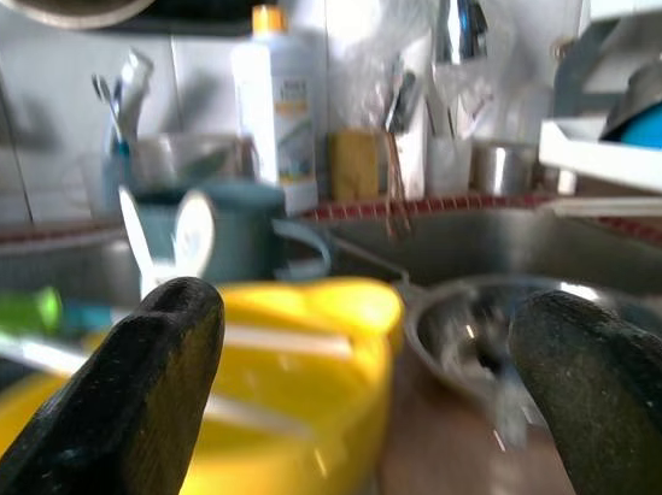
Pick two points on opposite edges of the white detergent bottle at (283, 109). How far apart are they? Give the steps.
True size: about 9.0 cm
Edge pixels: (237, 111), (313, 108)
Apparent size = sqrt((313 - 237)^2 + (111 - 108)^2) = 76 px
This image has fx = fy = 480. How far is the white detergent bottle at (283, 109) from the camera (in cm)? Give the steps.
Distance = focal length * true size / apparent size = 480 * 9.0 / 76 = 56.8 cm
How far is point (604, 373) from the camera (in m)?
0.07
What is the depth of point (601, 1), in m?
0.57
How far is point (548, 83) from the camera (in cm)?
69.5
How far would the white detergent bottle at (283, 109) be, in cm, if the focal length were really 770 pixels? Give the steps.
Distance = focal length * true size / apparent size = 770 * 9.0 / 76 = 91.2 cm
